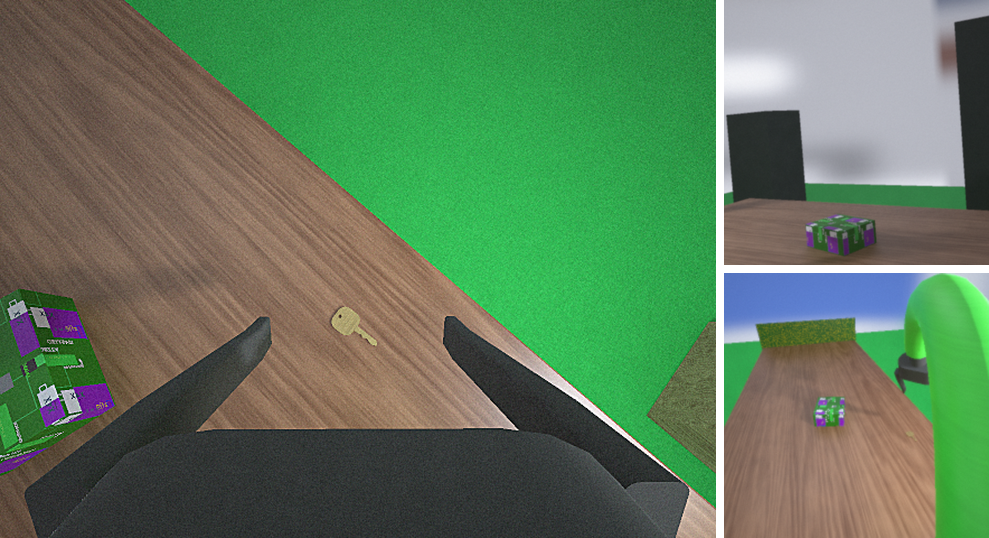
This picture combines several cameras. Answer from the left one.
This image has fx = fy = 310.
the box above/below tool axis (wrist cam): down: 8.9cm
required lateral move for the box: left
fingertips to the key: 18.0cm
